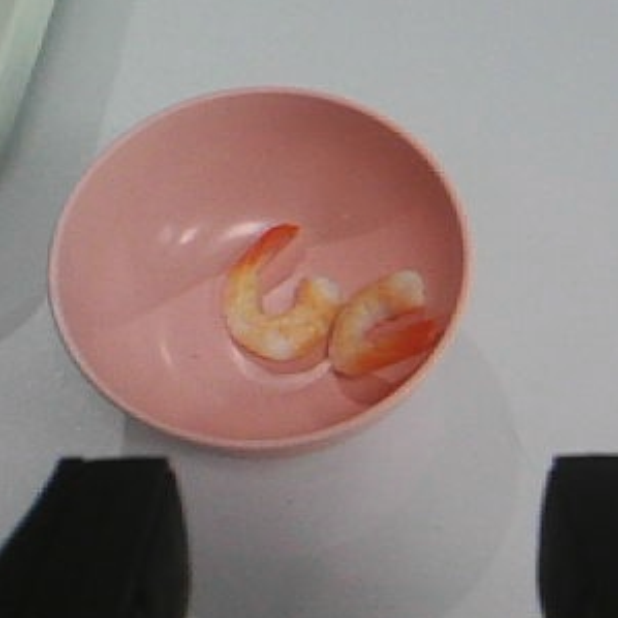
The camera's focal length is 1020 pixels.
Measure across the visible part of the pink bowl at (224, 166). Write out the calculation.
Physical span: about 13.3 cm
Edges: (50, 270), (468, 270)
Apparent span = 468 - 50 = 418 px
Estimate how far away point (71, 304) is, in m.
0.32
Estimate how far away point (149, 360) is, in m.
0.35
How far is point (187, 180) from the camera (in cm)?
36.9
